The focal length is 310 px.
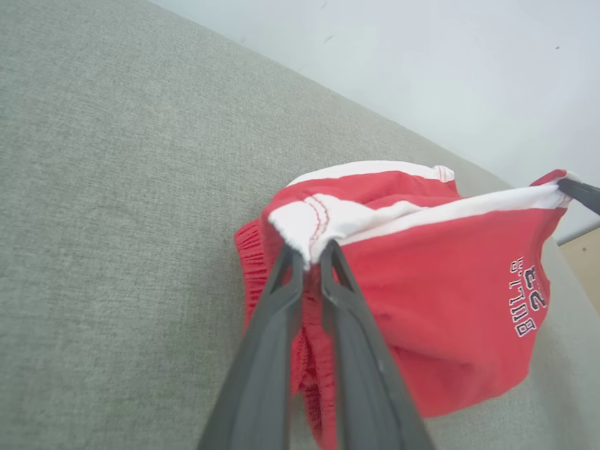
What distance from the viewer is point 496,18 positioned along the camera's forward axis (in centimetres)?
49.0

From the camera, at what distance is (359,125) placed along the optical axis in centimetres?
35.5

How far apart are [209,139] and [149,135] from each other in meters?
0.037

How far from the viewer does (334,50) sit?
0.505 metres

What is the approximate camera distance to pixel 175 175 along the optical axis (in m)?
0.173

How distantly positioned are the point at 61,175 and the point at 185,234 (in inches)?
2.45

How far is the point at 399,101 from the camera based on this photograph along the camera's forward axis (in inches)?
23.35

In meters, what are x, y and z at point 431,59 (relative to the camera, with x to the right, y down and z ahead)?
(0.231, -0.292, 0.535)

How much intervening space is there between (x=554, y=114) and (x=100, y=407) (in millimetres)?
899

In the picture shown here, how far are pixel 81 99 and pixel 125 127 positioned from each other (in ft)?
0.091

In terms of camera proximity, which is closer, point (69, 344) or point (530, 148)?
point (69, 344)

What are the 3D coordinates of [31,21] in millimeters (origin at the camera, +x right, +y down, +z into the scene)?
(-167, -127, 180)

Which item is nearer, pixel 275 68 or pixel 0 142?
pixel 0 142

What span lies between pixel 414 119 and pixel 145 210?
1.997ft

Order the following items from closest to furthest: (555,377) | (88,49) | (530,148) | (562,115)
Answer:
(88,49) → (555,377) → (562,115) → (530,148)

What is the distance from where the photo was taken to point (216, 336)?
0.463 feet

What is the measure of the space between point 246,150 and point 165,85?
0.231ft

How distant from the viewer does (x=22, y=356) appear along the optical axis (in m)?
0.102

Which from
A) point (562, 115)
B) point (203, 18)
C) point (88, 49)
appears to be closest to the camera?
point (88, 49)

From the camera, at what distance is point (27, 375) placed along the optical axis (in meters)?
0.101

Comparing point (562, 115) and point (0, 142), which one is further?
point (562, 115)

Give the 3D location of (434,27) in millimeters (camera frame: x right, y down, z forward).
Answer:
(218, -321, 494)

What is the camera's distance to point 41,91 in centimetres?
15.7
